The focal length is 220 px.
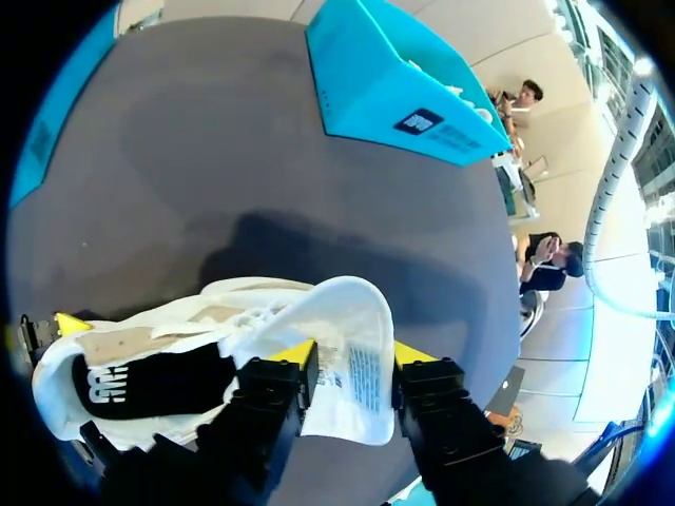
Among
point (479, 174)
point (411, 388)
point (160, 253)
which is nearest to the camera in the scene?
point (411, 388)

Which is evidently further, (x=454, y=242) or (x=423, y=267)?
(x=454, y=242)

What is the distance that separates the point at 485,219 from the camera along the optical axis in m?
0.481

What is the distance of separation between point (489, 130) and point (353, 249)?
0.301 m

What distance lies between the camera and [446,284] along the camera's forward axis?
348 mm

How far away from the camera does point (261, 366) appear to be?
0.080 m

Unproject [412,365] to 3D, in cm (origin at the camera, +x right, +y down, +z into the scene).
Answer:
(2.7, 4.7, 8.8)

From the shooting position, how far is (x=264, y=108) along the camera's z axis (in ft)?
0.675

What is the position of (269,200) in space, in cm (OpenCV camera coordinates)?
(-8.2, -5.8, 20.5)

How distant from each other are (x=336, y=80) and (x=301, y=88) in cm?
6.0

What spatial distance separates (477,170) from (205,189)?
0.612 meters

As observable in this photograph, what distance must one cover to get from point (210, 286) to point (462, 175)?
0.513 metres

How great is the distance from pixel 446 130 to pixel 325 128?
0.586 feet

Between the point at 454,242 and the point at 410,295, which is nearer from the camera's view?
the point at 410,295

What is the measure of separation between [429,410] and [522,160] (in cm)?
186.1

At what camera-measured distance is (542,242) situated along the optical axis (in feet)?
2.866

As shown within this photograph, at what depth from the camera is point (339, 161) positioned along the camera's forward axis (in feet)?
0.837

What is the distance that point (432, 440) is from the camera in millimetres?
48

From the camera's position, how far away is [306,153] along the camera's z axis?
23.2cm

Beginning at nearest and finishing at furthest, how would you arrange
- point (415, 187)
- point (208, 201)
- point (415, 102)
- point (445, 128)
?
point (208, 201), point (415, 102), point (445, 128), point (415, 187)

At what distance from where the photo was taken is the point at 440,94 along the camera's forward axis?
0.608 feet

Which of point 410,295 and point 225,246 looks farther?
point 410,295

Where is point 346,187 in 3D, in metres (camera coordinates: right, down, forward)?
(-0.007, -0.087, 0.257)
